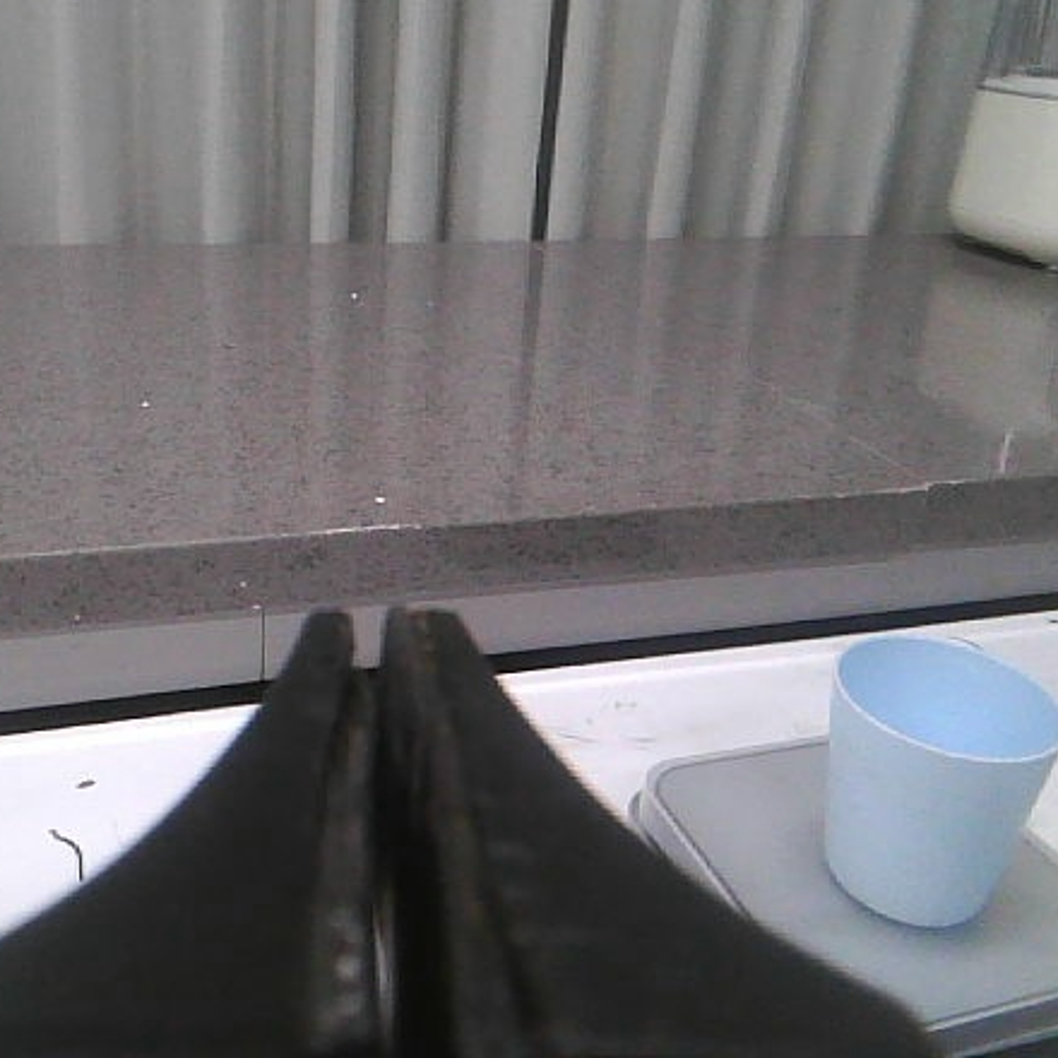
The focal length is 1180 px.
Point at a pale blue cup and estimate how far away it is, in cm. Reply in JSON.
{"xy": [919, 782], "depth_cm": 39.7}
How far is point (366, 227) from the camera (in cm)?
121.3
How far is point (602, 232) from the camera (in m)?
1.275
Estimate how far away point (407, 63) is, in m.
1.146
